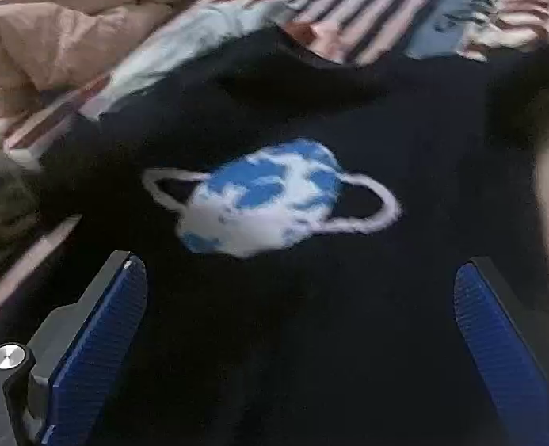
Could you tell me how far apart the spot at (32, 370) and the spot at (88, 36) really are, in mm? Leave out the unit.
963
Depth reading at the spot at (32, 370), in mm? Leave out the unit.
81
Which one is deeper in the image, the spot at (423, 271) or the spot at (110, 224)?
spot at (110, 224)
The spot at (207, 142) — depth, in mm? Leave out the unit.
490
Please estimate how far the spot at (207, 142) lies from the spot at (423, 271). Measure in mm. Leave out the unit.
284
What's the distance to the spot at (88, 36) from the camera position, in mm? Leave out the unit.
889
